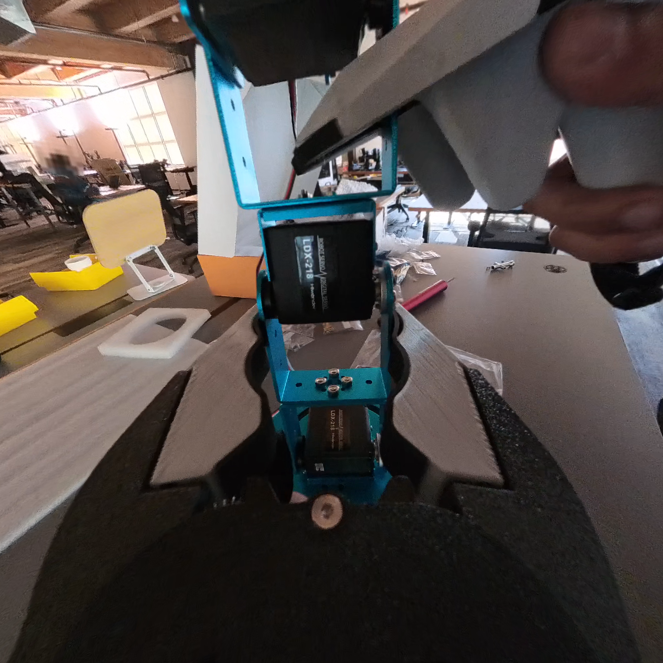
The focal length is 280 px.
From the camera's point of view, is pixel [403, 58] more than 6 inches away? Write 1 for yes and 0 for no. 0
Now find how far pixel [650, 417] is from pixel [127, 440]. Measure in inches. Roughly is fine. about 17 inches
What's the length of the vector from pixel [612, 244] to pixel [120, 187]? Measure in inches. Roughly is fine. about 266 inches
What depth would a depth sensor at the camera report for pixel [650, 417]? Measure in inches. Roughly is fine. about 11 inches
Which one is more in the foreground, pixel [628, 250] or pixel [6, 561]? pixel [628, 250]
